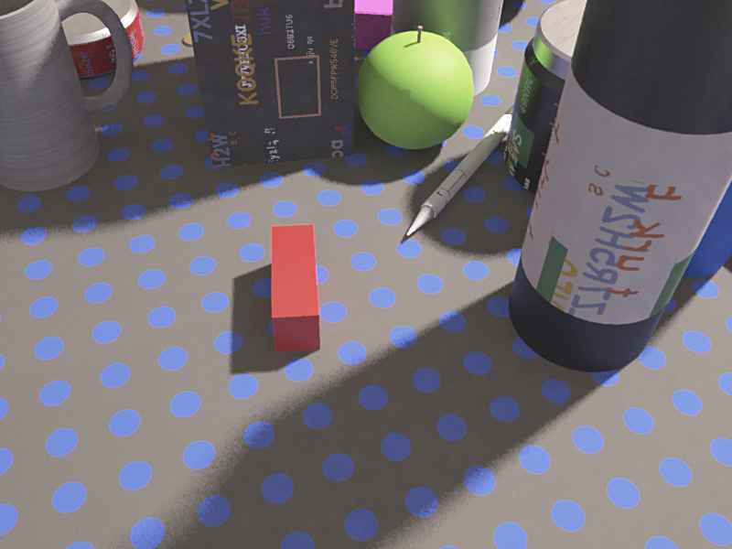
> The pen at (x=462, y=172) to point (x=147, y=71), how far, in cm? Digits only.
25.4
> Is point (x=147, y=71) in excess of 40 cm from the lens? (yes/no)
Yes.
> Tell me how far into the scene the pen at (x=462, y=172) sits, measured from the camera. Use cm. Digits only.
46.3
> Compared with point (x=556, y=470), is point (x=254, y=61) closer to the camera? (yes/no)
No.
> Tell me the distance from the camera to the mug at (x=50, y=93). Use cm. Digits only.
42.0
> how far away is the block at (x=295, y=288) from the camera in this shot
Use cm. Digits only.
37.1
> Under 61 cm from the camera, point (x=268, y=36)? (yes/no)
Yes.
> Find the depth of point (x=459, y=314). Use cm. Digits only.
39.9
